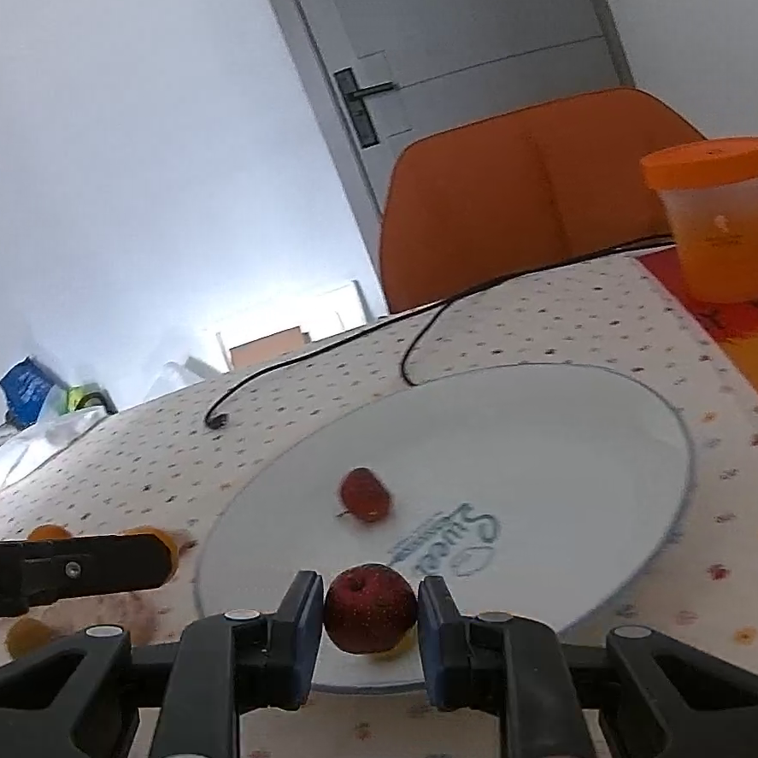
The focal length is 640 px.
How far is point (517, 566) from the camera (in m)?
0.241
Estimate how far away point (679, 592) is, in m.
0.202
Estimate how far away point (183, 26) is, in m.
1.494
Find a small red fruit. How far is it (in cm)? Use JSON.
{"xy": [373, 605], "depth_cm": 12.3}
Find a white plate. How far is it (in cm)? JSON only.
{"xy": [538, 485], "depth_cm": 27.8}
